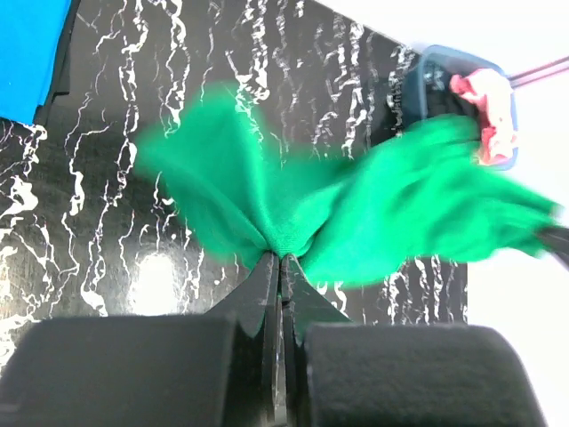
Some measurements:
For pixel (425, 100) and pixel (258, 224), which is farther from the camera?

pixel (425, 100)

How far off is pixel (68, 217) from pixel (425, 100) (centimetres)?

about 67.3 cm

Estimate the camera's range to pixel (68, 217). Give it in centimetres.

about 40.8 cm

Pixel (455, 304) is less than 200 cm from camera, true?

yes

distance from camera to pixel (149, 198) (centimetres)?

about 45.7 cm

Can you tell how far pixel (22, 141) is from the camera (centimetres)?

about 38.9 cm

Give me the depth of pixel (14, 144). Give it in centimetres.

about 38.5 cm

